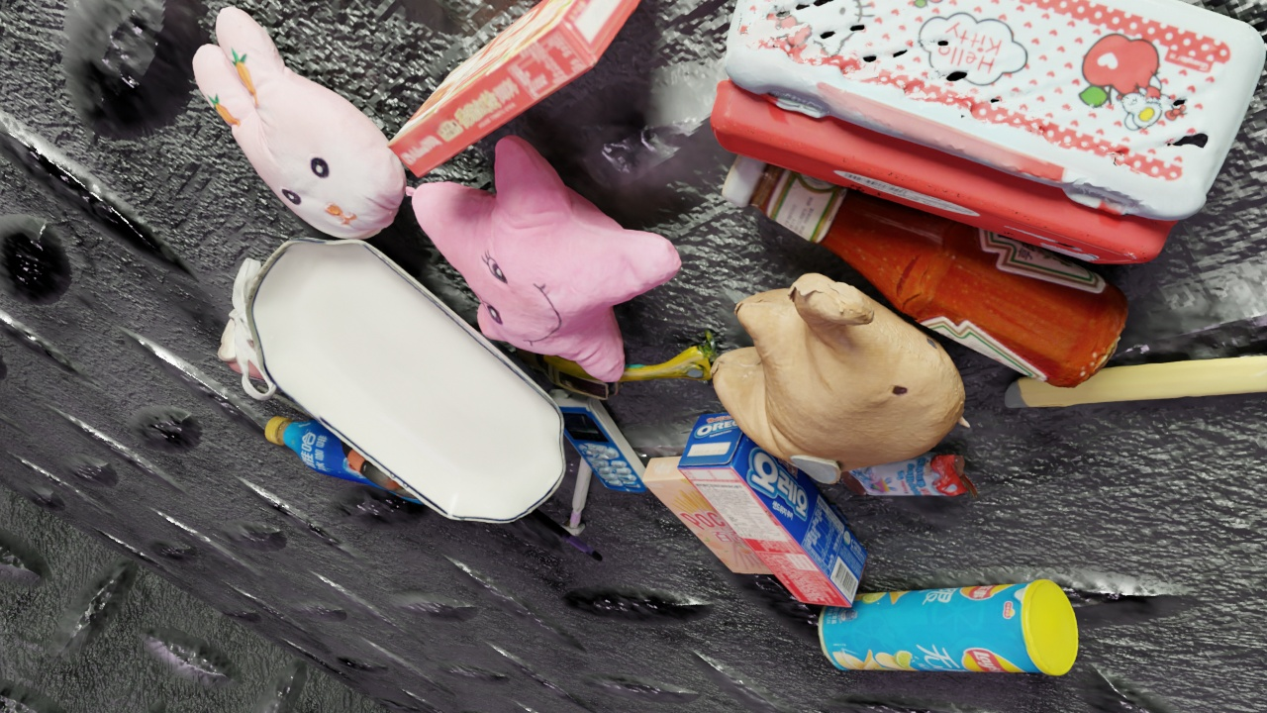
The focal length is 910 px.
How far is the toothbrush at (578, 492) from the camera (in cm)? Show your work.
Edge pixels: (588, 464), (572, 534)
Real size across the line of sight ≈ 7.1 cm
Apparent size = √((588 - 572)² + (534 - 464)²) = 72 px
Distance = focal length × real size / apparent size = 910 × 7.1 / 72 = 89.7 cm
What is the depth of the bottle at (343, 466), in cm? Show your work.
Edge pixels: (283, 416), (413, 503)
Real size across the line of sight ≈ 16.8 cm
Apparent size = √((413 - 283)² + (503 - 416)²) = 156 px
Distance = focal length × real size / apparent size = 910 × 16.8 / 156 = 98.0 cm
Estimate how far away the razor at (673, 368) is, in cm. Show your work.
Edge pixels: (554, 369), (715, 346)
Real size across the line of sight ≈ 11.6 cm
Apparent size = √((715 - 554)² + (369 - 346)²) = 163 px
Distance = focal length × real size / apparent size = 910 × 11.6 / 163 = 64.8 cm
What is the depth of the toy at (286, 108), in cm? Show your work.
Edge pixels: (196, 51), (393, 220)
Real size across the line of sight ≈ 16.9 cm
Apparent size = √((393 - 196)² + (220 - 51)²) = 260 px
Distance = focal length × real size / apparent size = 910 × 16.9 / 260 = 59.1 cm
